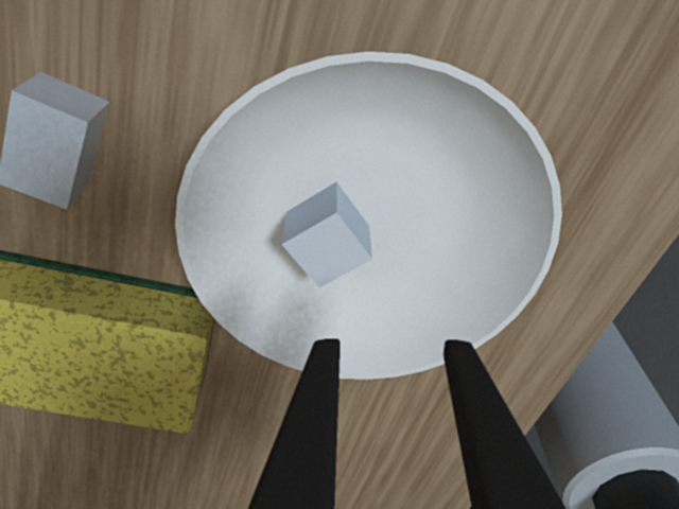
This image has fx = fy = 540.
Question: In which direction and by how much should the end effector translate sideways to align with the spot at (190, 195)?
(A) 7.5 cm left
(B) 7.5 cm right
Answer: (A)

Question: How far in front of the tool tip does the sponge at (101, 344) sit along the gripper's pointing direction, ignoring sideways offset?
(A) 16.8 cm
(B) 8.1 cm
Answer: (B)

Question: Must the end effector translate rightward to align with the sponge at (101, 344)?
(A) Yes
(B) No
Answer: (B)

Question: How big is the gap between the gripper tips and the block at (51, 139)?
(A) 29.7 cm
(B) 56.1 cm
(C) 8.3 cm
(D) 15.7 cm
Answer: (D)

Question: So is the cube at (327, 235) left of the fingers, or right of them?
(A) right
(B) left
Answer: (B)

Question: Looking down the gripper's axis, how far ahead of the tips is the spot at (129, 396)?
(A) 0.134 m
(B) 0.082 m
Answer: (B)

